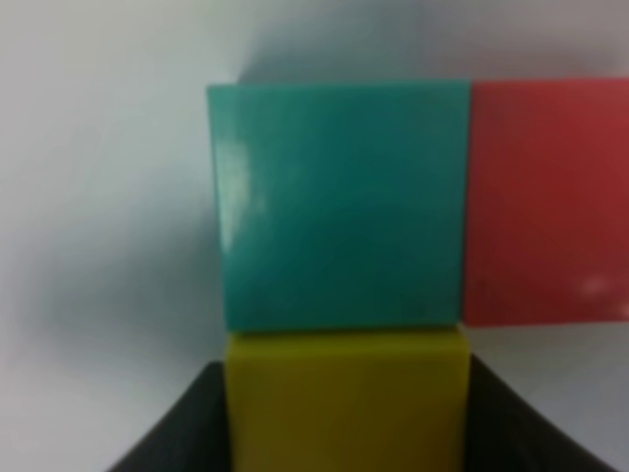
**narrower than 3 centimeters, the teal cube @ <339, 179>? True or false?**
false

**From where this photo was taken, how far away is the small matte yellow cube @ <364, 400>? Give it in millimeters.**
about 105 millimeters

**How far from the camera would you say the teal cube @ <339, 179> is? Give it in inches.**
about 3.9 inches

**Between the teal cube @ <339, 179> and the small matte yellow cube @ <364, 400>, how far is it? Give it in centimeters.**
about 3.9 centimeters

